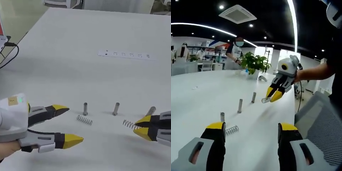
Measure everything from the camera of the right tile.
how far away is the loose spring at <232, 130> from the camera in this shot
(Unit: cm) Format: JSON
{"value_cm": 18.3}

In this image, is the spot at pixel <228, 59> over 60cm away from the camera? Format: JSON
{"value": true}

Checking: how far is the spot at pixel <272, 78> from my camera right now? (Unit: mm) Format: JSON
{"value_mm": 1321}

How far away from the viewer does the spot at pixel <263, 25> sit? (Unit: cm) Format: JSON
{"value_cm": 288.8}

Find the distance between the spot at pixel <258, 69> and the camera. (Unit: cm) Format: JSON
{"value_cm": 90.9}

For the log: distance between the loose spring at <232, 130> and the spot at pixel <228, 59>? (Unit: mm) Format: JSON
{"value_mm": 1601}

